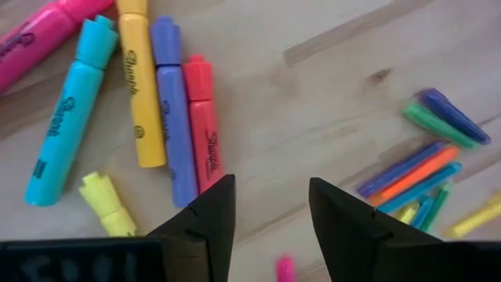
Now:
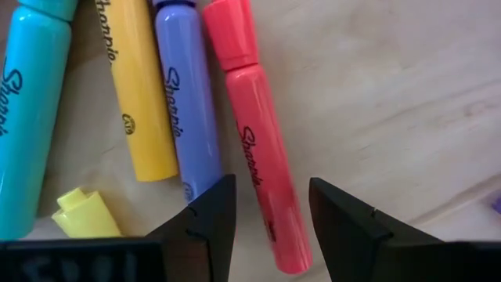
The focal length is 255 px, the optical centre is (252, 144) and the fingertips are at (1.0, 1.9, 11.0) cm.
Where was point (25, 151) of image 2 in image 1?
[67, 146]
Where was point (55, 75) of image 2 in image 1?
[92, 100]
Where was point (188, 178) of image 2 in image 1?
[173, 166]
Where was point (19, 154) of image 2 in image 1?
[64, 148]
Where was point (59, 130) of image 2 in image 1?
[87, 133]
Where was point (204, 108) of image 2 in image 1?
[184, 125]
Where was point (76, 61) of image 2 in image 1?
[102, 91]
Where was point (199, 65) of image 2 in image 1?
[181, 100]
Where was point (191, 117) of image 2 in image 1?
[176, 130]
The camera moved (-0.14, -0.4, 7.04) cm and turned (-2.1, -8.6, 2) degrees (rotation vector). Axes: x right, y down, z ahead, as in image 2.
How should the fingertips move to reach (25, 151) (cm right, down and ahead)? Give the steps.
In image 1: (67, 146)
Lens distortion: small
Corrected for the turn = (67, 146) rotated by (2.1, 8.6, -2) degrees = (120, 142)
Parallax in x = 120 − 25 = 95 px
Pixels from centre = 120 − 252 = -132 px
Depth = (focal length × move right − pixels from centre × move ahead) / parallax = (255 × (-0.14) − (-132) × 7.04) / 95 = (-35.7 − (-929.28)) / 95 = 893.58 / 95 = 9.4 cm
Right of the camera = (x − centre x) × depth / focal length = (25 − 252) × 9.4 / 255 = -8.4 cm
Down from the camera = (y − centre y) × depth / focal length = (151 − 144) × 9.4 / 255 = 0.3 cm
From the fingertips = (right, down, depth) − fingertips = (-8.4, 0.3, 9.4) − (1.0, 1.9, 11.0) = (-9.4, -1.6, -1.6) cm
Is that point where the fingertips would close? no
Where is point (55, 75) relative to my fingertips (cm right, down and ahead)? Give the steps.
In image 1: (92, 100)
Lens distortion: small
Corrected for the turn = (92, 100) rotated by (2.1, 8.6, -2) degrees = (139, 99)
Parallax in x = 139 − 55 = 84 px
Pixels from centre = 139 − 252 = -113 px
Depth = (focal length × move right − pixels from centre × move ahead) / parallax = (255 × (-0.14) − (-113) × 7.04) / 84 = (-35.7 − (-795.52)) / 84 = 759.82 / 84 = 9.0 cm
Right of the camera = (x − centre x) × depth / focal length = (55 − 252) × 9.0 / 255 = -7.0 cm
Down from the camera = (y − centre y) × depth / focal length = (75 − 144) × 9.0 / 255 = -2.4 cm
From the fingertips = (right, down, depth) − fingertips = (-7.0, -2.4, 9.0) − (1.0, 1.9, 11.0) = (-8.0, -4.3, -2.0) cm
Is that point where the fingertips would close? no
